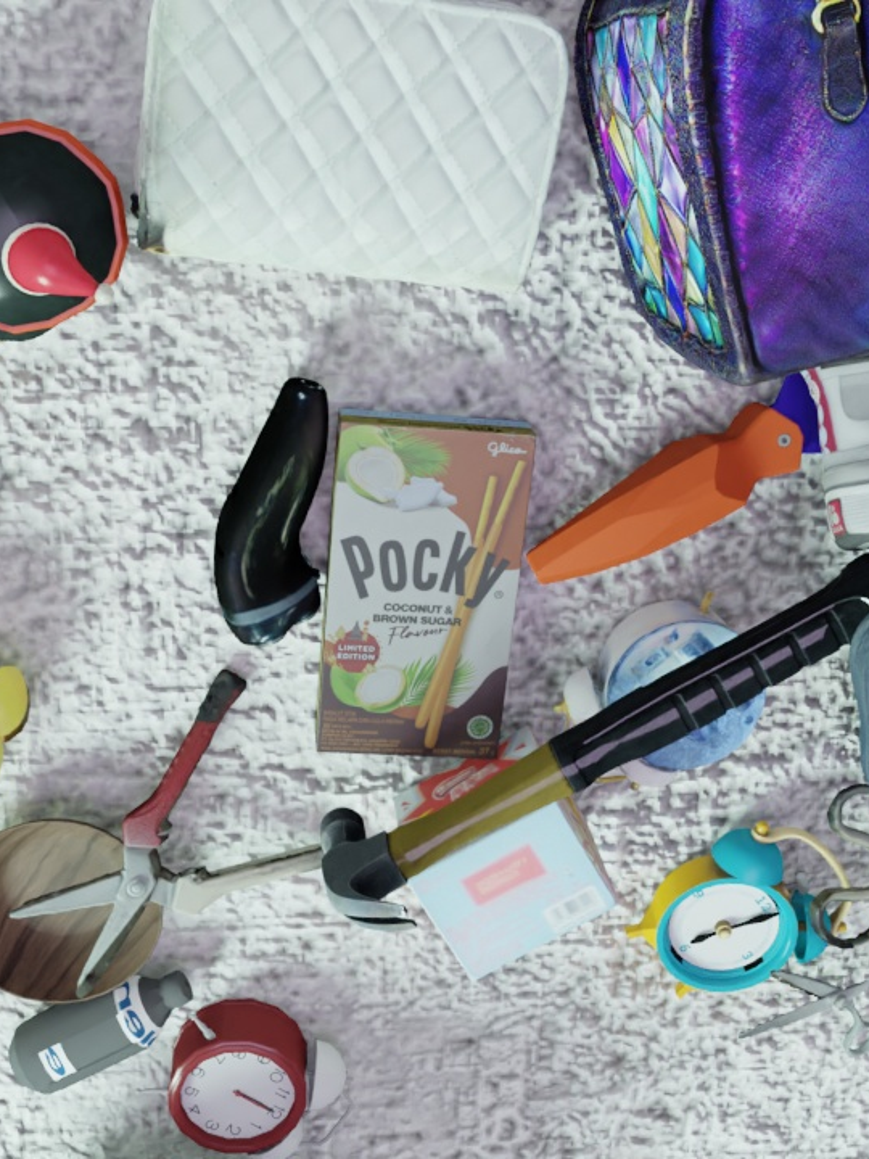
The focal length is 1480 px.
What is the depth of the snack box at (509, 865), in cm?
82.3
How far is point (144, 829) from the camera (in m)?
0.819
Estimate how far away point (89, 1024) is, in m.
0.845
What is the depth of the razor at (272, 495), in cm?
76.6
